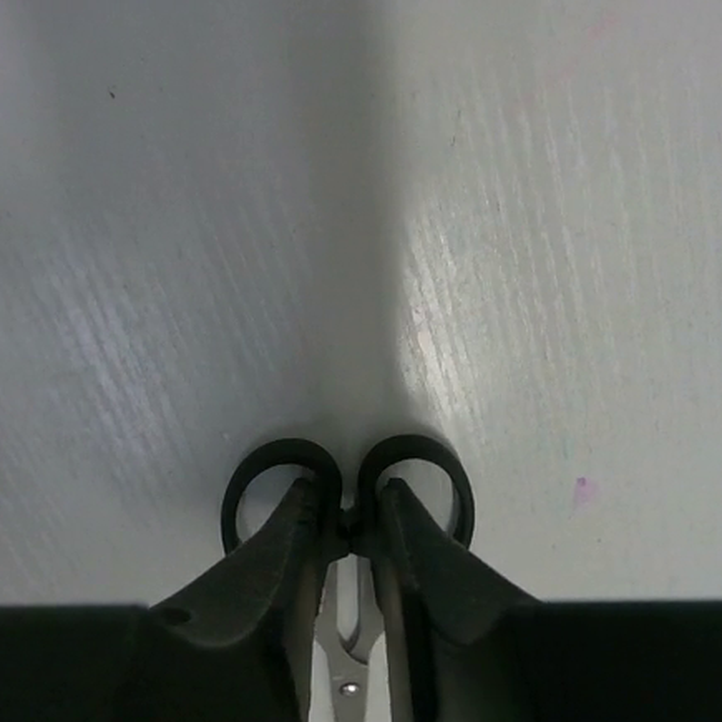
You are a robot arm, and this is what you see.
How close are the fingertips to the scissors located at <346, 654>, distance-wise in cm? 5.0 cm
